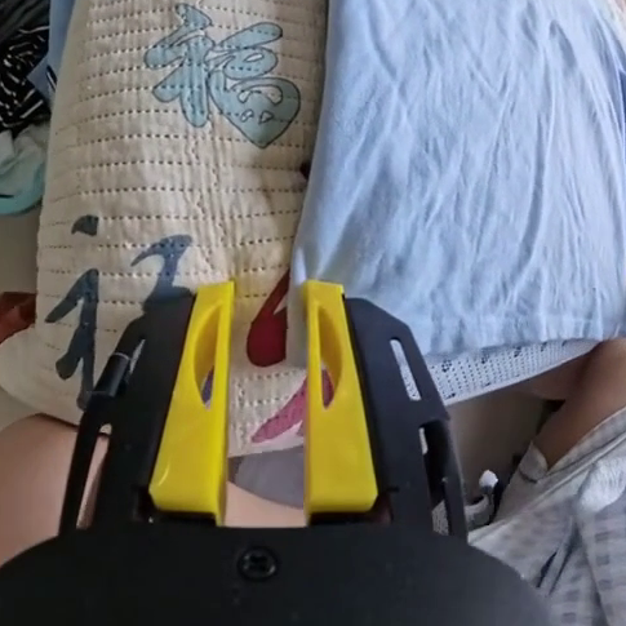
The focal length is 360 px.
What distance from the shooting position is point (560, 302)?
1.145ft

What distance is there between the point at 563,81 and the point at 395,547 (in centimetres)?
50.5

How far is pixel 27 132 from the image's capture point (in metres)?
0.389

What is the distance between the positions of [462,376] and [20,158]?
2.065ft

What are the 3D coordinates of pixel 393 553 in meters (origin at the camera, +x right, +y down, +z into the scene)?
(0.014, 0.039, 0.052)

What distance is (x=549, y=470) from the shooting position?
0.501 m

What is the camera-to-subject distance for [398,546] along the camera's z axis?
0.053m

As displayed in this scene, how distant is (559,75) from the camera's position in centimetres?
31.6

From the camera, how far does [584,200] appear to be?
0.358 metres

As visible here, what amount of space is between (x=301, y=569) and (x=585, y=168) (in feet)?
1.665

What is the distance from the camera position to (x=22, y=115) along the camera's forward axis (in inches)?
14.31

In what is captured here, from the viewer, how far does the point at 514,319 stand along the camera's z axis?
0.301 meters

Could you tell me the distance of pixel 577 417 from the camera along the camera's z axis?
536mm

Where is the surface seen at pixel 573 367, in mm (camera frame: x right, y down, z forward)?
(492, 110, 586)

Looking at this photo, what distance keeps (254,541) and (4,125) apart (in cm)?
61.6

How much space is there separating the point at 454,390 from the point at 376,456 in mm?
243

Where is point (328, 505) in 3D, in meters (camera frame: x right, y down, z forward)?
(0.004, 0.037, 0.065)
